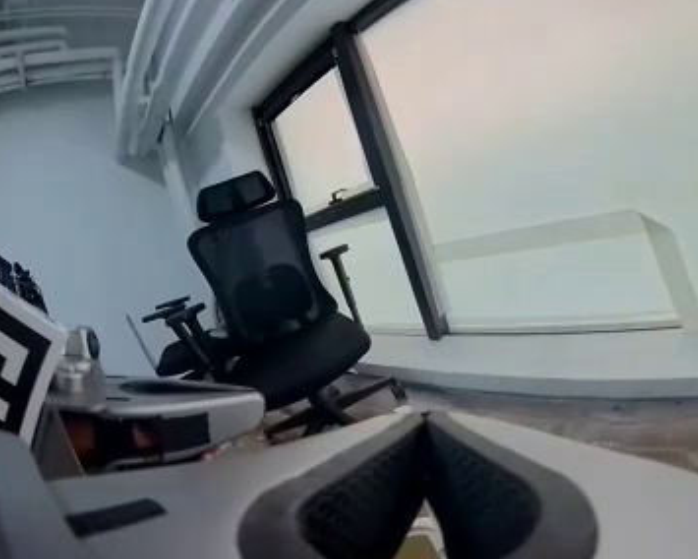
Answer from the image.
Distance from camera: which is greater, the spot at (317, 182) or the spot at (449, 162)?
The spot at (317, 182) is deeper.
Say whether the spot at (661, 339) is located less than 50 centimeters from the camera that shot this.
No
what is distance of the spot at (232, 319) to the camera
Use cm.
It's roughly 132 centimeters from the lens.
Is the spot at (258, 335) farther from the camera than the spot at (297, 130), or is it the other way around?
Looks like the spot at (297, 130).
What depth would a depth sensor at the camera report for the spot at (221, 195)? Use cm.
140 centimeters or so.
